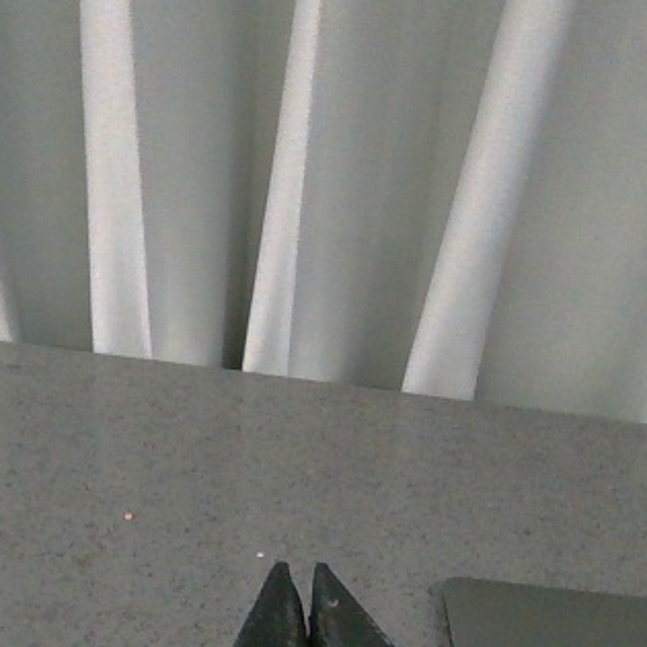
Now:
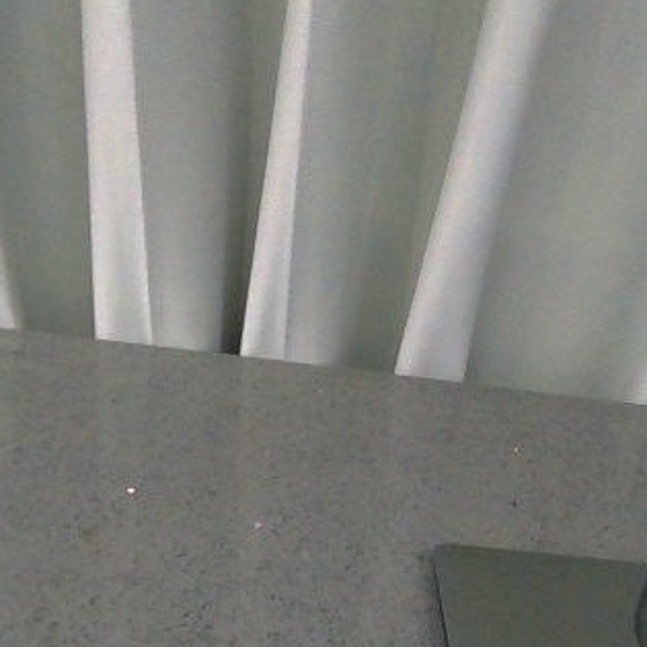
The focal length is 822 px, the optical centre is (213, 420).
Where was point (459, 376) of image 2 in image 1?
[468, 394]
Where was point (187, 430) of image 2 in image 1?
[187, 451]
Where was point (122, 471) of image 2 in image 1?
[118, 495]
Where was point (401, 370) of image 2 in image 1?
[409, 388]
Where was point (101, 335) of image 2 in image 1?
[99, 349]
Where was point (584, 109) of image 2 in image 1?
[602, 120]
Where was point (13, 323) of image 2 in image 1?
[8, 335]
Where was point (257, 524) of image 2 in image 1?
[259, 554]
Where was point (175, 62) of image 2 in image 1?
[177, 69]
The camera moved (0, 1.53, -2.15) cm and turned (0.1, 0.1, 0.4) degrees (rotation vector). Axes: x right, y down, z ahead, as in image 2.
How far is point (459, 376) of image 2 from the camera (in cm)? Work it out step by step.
Match in image 1: (468, 394)
Lens distortion: small
With the camera's turn undone = (468, 394) rotated by (-0.1, -0.1, -0.4) degrees = (466, 394)
Shift in y = 394 - 376 = 18 px
Pixels from centre = 394 - 420 = -26 px
Depth = (focal length * move down - pixels from centre * move ahead) / shift = (822 * 1.53 - (-26) * (-2.15)) / 18 = (1257.66 - 55.9) / 18 = 1201.76 / 18 = 66.8 cm
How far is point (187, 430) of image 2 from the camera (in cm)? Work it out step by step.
Match in image 1: (187, 451)
Lens distortion: small
With the camera's turn undone = (187, 451) rotated by (-0.1, -0.1, -0.4) degrees = (186, 453)
Shift in y = 453 - 430 = 23 px
Pixels from centre = 453 - 420 = 33 px
Depth = (focal length * move down - pixels from centre * move ahead) / shift = (822 * 1.53 - 33 * (-2.15)) / 23 = (1257.66 - (-70.95)) / 23 = 1328.61 / 23 = 57.8 cm
